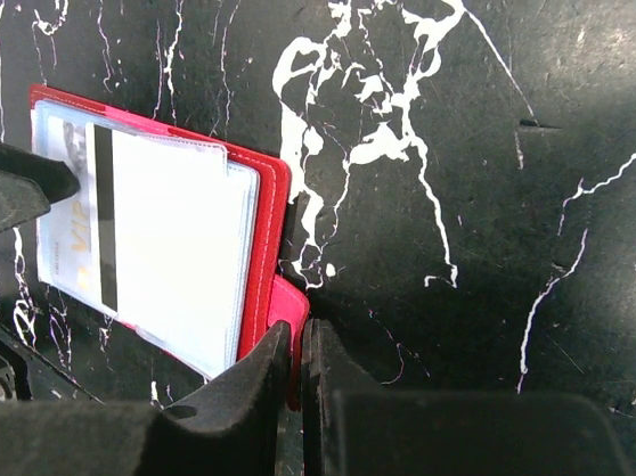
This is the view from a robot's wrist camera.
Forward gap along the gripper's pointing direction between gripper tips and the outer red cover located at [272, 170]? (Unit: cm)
~4.3 centimetres.

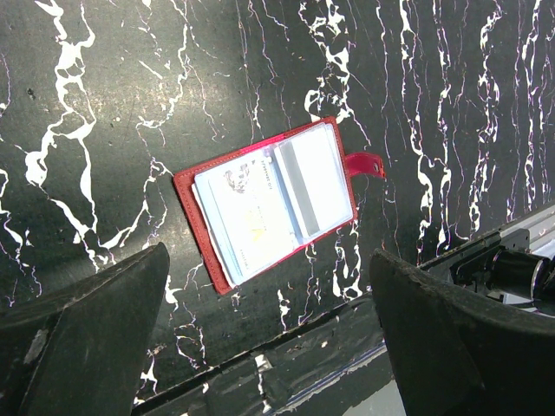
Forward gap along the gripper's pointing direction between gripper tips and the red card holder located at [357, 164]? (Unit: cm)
~16.4 centimetres.

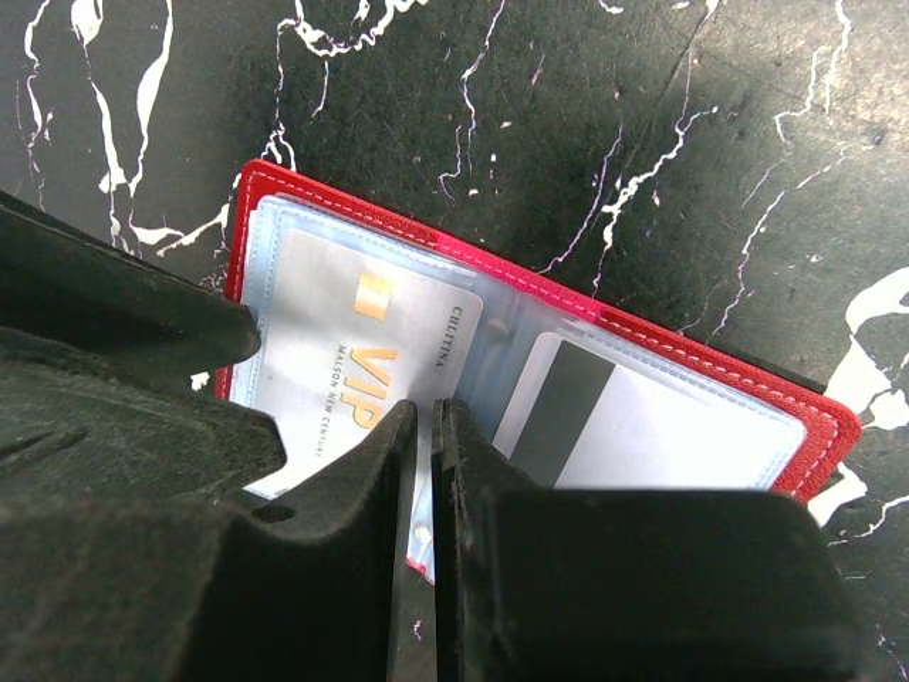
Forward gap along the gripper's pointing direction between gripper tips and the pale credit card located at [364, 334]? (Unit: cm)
~1.6 centimetres.

